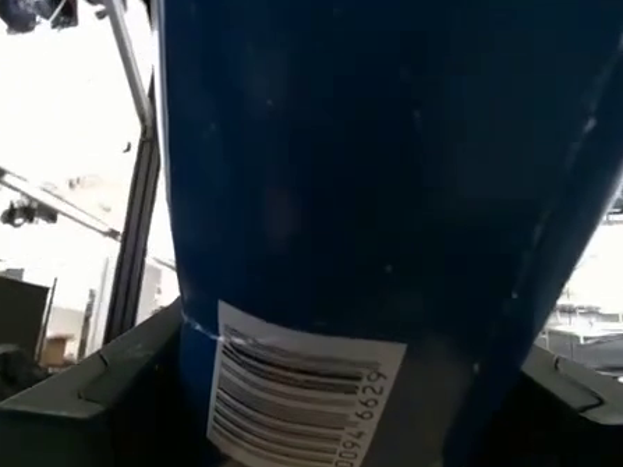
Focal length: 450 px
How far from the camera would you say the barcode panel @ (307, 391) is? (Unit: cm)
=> Approximately 6.6 cm.
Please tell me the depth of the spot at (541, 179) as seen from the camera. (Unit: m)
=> 0.055 m from the camera.
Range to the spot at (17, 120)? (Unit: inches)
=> The spot at (17, 120) sits about 103.2 in away.
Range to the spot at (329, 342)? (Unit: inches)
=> The spot at (329, 342) sits about 2.5 in away.
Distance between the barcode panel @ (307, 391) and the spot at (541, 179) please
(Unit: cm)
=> Around 4.2 cm, point to point.
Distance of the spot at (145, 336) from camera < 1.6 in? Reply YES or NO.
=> NO
